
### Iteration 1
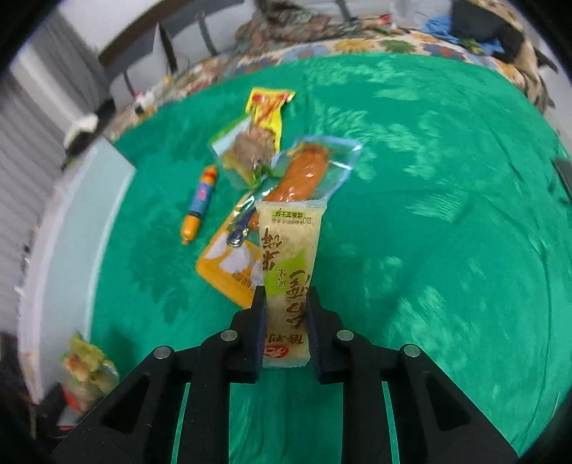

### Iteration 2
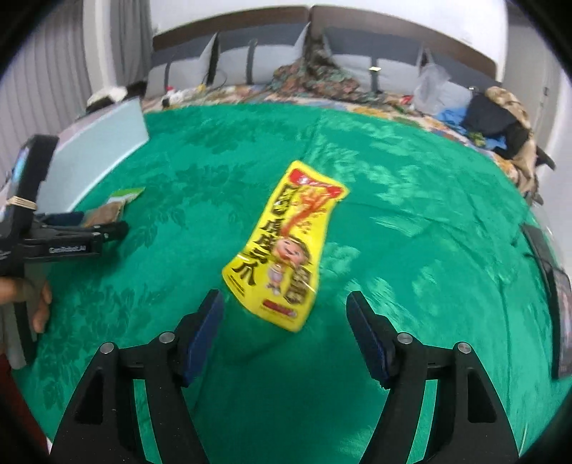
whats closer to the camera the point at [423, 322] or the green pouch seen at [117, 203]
the point at [423, 322]
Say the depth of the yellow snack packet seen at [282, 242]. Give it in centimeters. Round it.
18 centimeters
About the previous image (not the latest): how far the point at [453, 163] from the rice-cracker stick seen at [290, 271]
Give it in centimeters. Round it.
20 centimeters
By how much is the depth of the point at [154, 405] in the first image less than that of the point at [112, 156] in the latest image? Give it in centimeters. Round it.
25 centimeters
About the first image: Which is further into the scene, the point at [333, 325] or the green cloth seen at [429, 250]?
the green cloth seen at [429, 250]
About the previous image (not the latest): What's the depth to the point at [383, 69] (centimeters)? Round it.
26 centimeters
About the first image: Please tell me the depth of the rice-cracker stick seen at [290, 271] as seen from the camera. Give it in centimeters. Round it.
11 centimeters
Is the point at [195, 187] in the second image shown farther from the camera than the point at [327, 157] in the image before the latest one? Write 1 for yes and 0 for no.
1
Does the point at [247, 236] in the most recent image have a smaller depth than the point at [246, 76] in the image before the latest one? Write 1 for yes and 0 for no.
1
